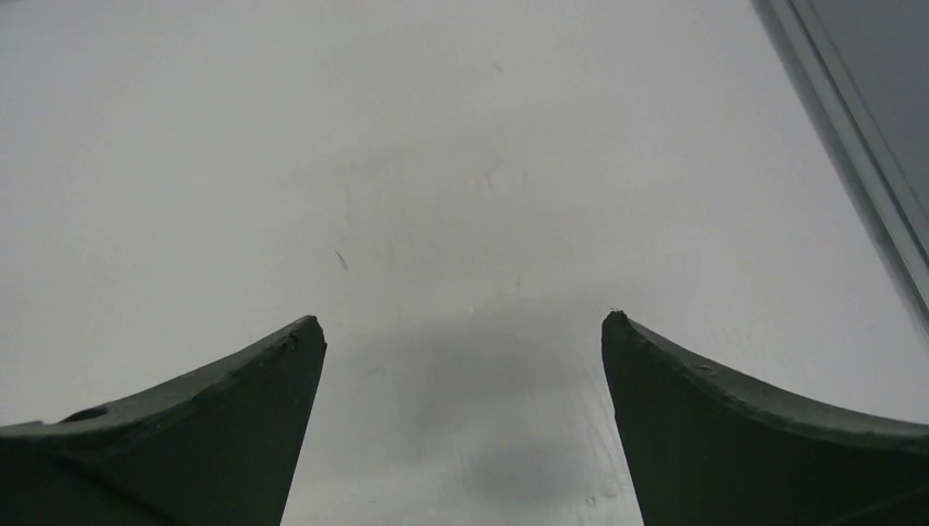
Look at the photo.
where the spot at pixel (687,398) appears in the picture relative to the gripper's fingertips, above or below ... Below
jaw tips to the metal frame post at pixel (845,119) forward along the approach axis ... 16.0 centimeters
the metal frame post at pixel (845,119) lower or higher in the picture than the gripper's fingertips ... Higher
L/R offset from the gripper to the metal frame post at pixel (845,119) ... Right by 22.4 centimeters
